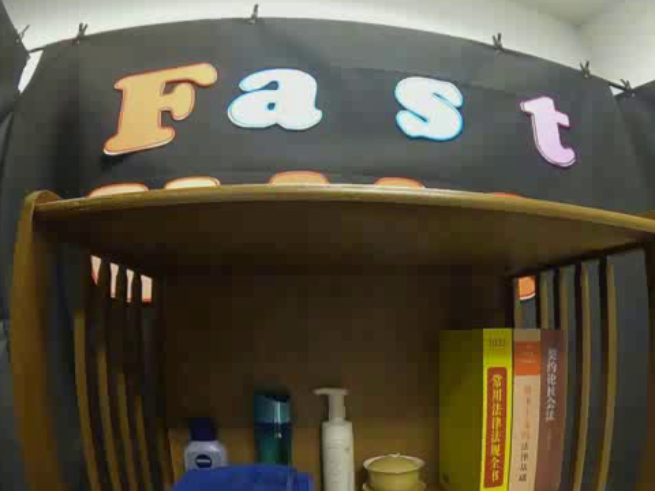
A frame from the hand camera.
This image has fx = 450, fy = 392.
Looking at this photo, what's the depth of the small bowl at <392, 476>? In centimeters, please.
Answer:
51.4 cm.
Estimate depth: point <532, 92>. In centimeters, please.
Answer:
114.7 cm.
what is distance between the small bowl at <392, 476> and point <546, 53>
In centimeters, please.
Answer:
150.0 cm.
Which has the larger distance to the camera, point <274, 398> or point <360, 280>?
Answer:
Point <360, 280>.
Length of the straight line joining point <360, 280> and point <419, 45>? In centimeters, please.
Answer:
87.1 cm.
